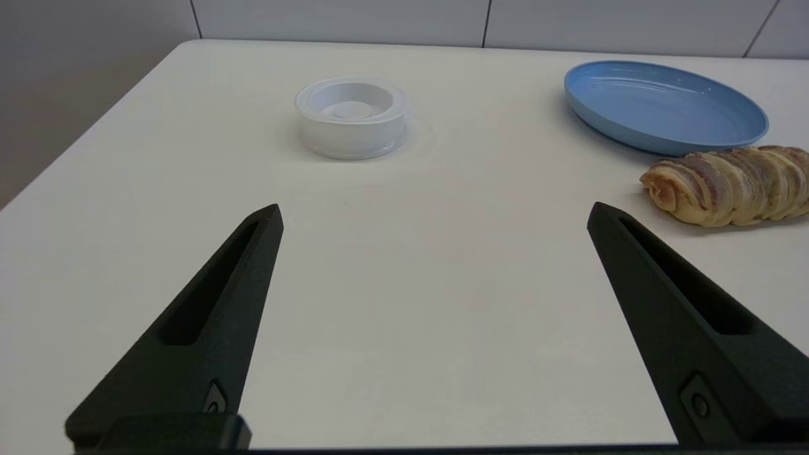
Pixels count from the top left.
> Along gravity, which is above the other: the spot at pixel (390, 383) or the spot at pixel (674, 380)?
It's the spot at pixel (674, 380).
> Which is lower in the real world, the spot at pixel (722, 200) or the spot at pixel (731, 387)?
It's the spot at pixel (722, 200).
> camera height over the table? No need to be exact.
It's 21 centimetres up.
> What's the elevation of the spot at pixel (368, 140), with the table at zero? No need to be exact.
Its height is 2 centimetres.
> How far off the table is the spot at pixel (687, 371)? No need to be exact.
Its height is 13 centimetres.
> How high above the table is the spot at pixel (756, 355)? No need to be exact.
Its height is 15 centimetres.
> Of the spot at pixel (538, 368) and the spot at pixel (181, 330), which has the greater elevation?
The spot at pixel (181, 330) is higher.
